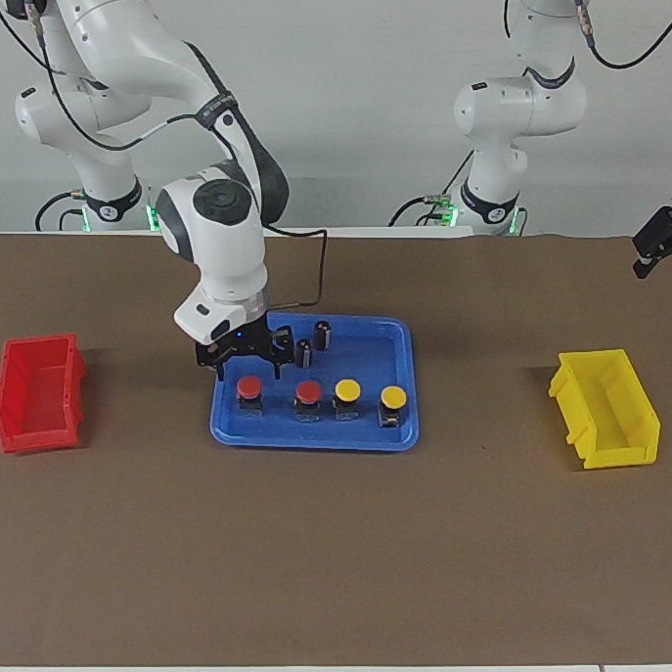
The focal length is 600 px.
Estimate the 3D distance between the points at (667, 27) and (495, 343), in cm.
110.7
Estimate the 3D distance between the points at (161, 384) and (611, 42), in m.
1.47
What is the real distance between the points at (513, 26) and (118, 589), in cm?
112.0
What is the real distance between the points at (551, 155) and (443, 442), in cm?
128.2
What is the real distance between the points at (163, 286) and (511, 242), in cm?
71.1
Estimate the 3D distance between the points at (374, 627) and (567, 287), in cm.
74.4
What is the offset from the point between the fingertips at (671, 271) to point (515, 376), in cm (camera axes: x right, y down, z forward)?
-9.5, 14.3, 28.7
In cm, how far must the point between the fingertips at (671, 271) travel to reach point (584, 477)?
35.0
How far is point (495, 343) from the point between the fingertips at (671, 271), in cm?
36.2
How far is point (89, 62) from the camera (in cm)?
74.9
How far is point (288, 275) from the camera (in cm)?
117.8
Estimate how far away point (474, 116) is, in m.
1.12
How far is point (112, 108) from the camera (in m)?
1.11
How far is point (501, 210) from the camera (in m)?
1.30
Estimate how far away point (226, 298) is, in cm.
76.6
